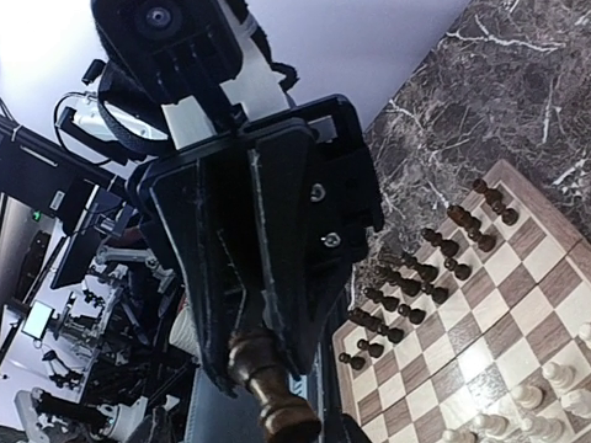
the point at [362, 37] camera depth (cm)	70.2
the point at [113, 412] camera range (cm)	99.5
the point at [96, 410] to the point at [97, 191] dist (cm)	58.9
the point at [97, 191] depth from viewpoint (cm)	96.6
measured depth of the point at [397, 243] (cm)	53.1
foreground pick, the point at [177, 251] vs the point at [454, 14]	point at [177, 251]
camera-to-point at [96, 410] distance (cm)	96.5
